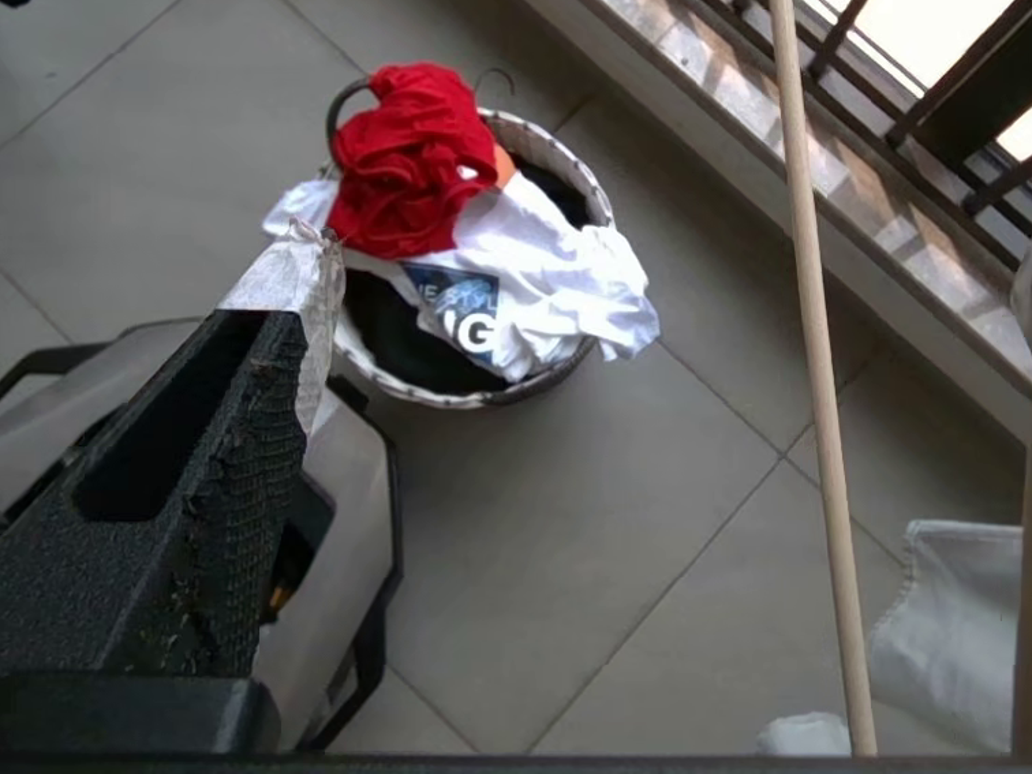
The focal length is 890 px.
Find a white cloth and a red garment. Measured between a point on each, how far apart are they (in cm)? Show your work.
White cloth: pixel (554, 277), depth ≈ 100.4 cm
Red garment: pixel (412, 152), depth ≈ 97.3 cm
Gap across the image ≈ 20.5 cm
Depth gap = 100.4 − 97.3 = 3.1 cm
Straight-line distance = √(gap across the image² + depth gap²) = √(20.5² + 3.1²) = 20.7 cm
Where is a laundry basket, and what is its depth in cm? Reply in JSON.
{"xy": [554, 168], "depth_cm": 109.3}
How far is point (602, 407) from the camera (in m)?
1.33
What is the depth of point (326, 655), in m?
1.02
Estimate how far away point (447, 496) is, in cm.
130.1
